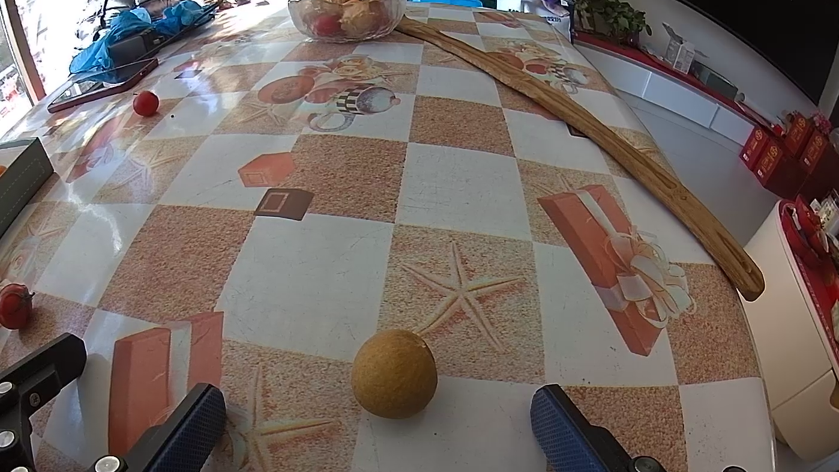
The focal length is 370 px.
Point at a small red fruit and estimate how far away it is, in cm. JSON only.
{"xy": [144, 101], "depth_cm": 22.6}
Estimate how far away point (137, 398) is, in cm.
11.0
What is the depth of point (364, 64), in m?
0.273
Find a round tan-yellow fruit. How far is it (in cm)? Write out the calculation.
Pixel: (395, 367)
Edge pixels: (394, 329), (394, 418)
Apparent size = 418 - 329 = 89 px
True size ≈ 2.5 cm
Distance from the camera = focal length × true size / apparent size = 370 × 2.5 / 89 = 10.4 cm
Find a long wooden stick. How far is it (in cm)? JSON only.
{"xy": [651, 175], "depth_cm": 17.1}
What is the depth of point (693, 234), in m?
0.155
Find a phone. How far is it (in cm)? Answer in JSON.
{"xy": [84, 88], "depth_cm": 30.6}
